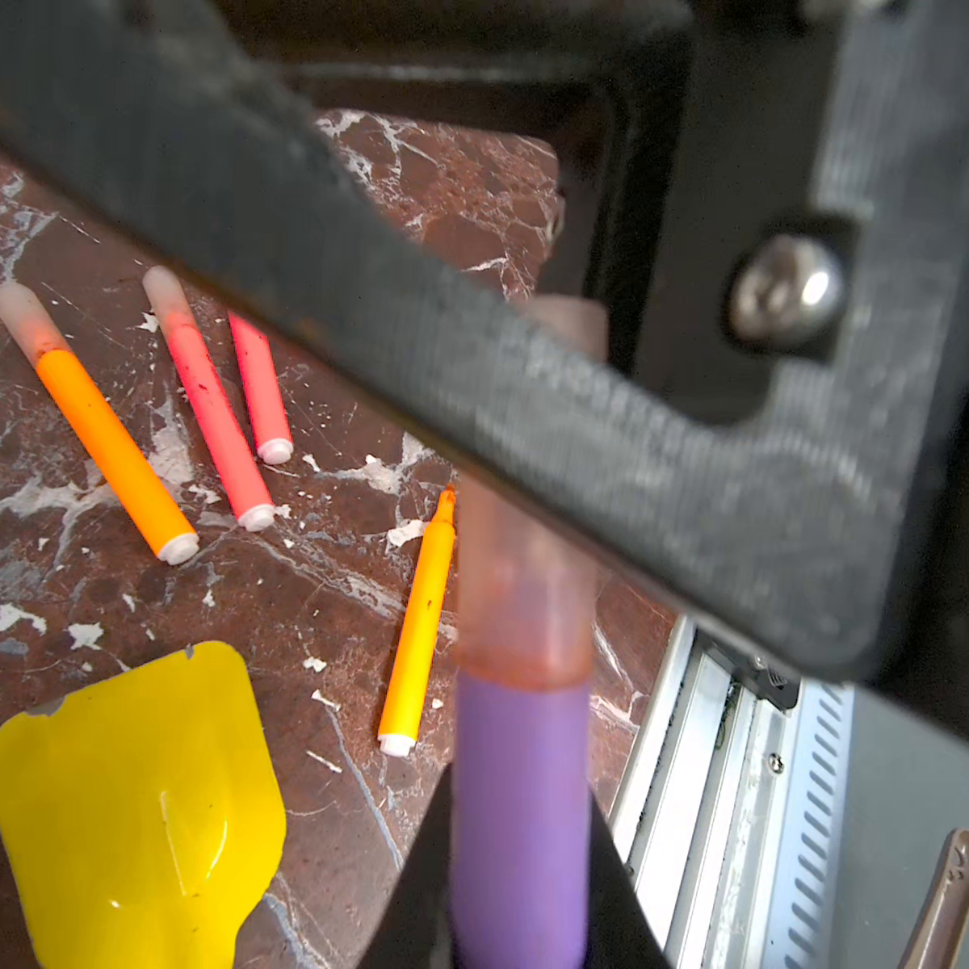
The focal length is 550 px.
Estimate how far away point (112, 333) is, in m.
0.256
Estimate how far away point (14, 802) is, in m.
0.158
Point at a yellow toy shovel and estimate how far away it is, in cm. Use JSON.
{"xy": [134, 795], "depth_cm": 17.8}
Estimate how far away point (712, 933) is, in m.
0.248
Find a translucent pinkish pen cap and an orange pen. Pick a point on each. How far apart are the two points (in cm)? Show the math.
Translucent pinkish pen cap: pixel (15, 300), depth ~ 23.1 cm
Orange pen: pixel (150, 506), depth ~ 21.9 cm
Gap in the image plane ~ 10.4 cm
Depth gap = 23.1 - 21.9 = 1.2 cm
Total distance = sqrt(gap in the image plane**2 + depth gap**2) = sqrt(10.4**2 + 1.2**2) = 10.5 cm
